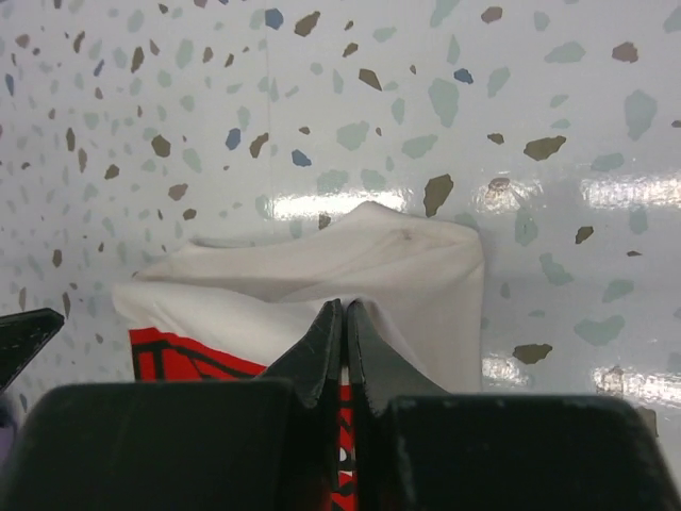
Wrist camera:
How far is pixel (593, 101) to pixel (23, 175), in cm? about 47.8 cm
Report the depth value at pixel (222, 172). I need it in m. about 0.297 m
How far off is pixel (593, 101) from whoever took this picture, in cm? about 19.9 cm
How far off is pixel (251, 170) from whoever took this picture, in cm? about 28.7 cm
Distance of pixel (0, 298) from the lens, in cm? about 44.4 cm
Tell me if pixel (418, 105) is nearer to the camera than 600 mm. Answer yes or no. yes
